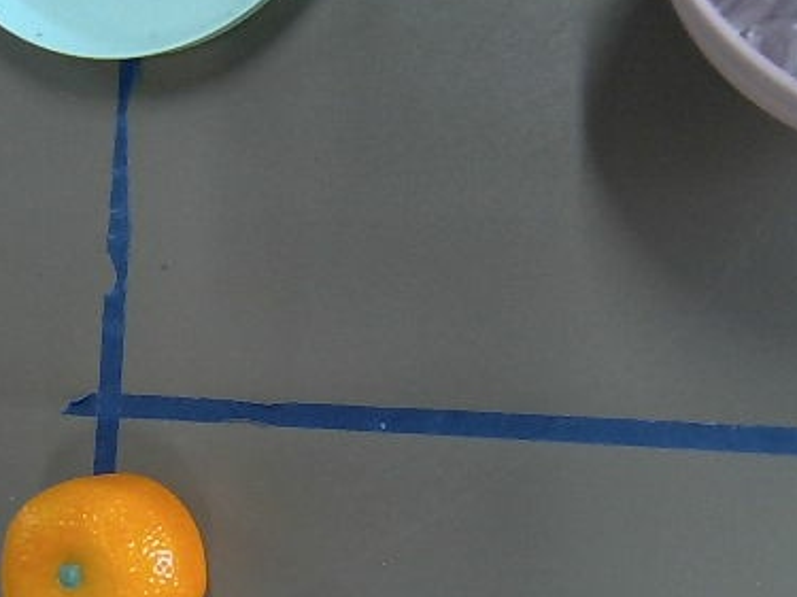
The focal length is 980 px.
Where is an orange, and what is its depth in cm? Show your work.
Location: (103, 559)
Edge pixels: (3, 587), (202, 556)
Span in the image = √((202 − 3)² + (587 − 556)²) = 201 px
Actual span ≈ 7.2 cm
Depth = focal length × actual span / span in the image = 980 × 7.2 / 201 = 35.1 cm
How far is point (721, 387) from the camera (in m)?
0.357
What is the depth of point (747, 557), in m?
0.354
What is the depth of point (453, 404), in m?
0.376
